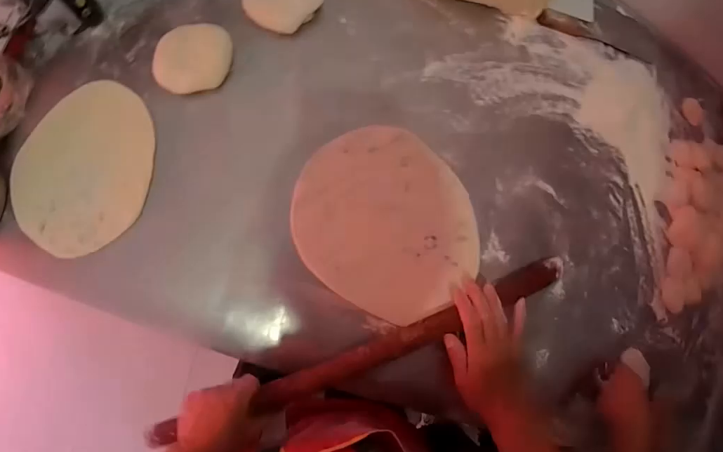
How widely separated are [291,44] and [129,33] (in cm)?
22.6

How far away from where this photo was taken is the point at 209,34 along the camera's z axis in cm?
49.0

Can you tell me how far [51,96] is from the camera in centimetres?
46.5

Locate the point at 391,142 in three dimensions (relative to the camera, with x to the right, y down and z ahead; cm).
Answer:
(3.8, -10.2, 52.4)

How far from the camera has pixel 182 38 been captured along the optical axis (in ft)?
1.584

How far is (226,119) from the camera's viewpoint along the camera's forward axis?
503 millimetres

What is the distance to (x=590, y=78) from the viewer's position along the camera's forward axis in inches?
23.79

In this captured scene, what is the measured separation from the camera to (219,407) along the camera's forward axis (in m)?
0.404

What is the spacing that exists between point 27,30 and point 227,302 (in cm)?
52.7

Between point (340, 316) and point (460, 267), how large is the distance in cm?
16.2

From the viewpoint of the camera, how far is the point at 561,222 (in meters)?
0.567

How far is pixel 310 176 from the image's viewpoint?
0.506 metres

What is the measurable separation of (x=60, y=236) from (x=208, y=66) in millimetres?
285

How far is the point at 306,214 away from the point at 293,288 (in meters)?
0.088

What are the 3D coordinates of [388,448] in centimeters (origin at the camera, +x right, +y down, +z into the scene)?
(3.8, 24.8, 44.0)

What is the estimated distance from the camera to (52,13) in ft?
1.367

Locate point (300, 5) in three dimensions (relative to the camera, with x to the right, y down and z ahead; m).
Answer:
(-0.066, -0.292, 0.509)
